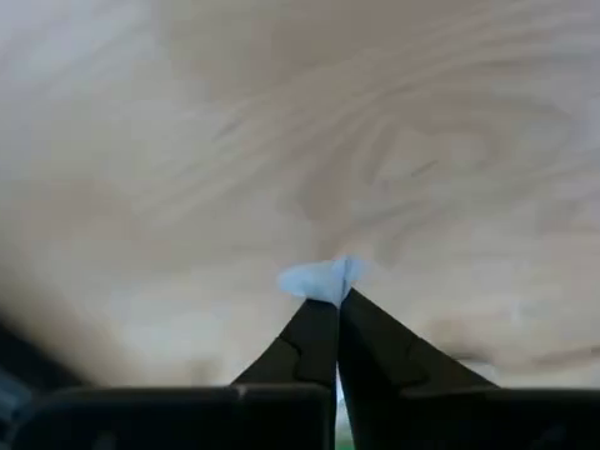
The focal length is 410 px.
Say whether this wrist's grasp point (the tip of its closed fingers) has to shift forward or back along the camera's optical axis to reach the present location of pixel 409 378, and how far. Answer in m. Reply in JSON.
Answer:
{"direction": "back", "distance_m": 0.049}

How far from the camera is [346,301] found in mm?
94

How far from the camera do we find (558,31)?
8.4cm

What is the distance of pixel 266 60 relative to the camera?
0.089 m

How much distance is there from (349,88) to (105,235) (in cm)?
8.4

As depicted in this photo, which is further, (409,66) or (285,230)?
(285,230)

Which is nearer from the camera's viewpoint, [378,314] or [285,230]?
[378,314]

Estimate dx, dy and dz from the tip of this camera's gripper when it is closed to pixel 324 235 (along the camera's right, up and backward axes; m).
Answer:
(-0.001, 0.017, -0.011)

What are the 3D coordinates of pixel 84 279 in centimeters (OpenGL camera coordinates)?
(-7.3, -1.8, -13.5)

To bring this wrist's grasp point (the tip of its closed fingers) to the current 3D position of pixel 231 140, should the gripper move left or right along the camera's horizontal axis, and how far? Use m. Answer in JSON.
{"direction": "left", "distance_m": 0.026}

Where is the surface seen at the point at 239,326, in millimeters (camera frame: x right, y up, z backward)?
(-23, -38, -149)

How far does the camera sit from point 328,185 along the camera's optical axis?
4.31 inches

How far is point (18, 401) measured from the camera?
0.514ft

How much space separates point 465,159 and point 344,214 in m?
0.035

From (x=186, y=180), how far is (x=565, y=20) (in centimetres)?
9.4

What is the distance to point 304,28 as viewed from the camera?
85mm

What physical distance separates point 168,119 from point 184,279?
0.056 meters

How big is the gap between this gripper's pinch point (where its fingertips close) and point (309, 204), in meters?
0.027

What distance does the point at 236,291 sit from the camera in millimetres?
137

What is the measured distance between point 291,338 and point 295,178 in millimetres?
48

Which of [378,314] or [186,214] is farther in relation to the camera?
[186,214]

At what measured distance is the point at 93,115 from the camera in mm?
98

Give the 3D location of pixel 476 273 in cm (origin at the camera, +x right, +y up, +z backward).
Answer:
(5.6, -1.5, -12.9)

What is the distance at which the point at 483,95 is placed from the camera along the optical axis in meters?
0.093

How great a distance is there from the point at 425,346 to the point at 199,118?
2.82 inches
